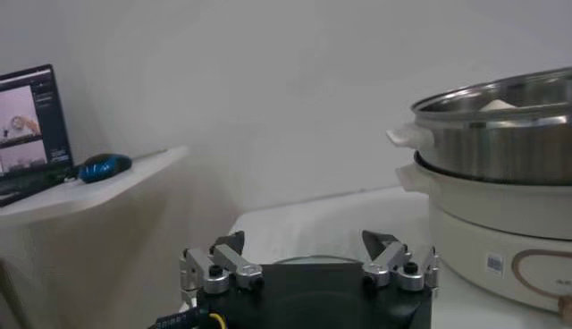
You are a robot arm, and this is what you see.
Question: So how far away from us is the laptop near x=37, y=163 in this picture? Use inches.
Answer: 27.0in.

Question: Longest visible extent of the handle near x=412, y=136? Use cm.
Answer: 5.8cm.

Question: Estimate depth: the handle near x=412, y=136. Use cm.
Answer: 36.4cm.

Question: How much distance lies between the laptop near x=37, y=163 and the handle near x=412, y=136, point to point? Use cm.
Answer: 81.4cm.

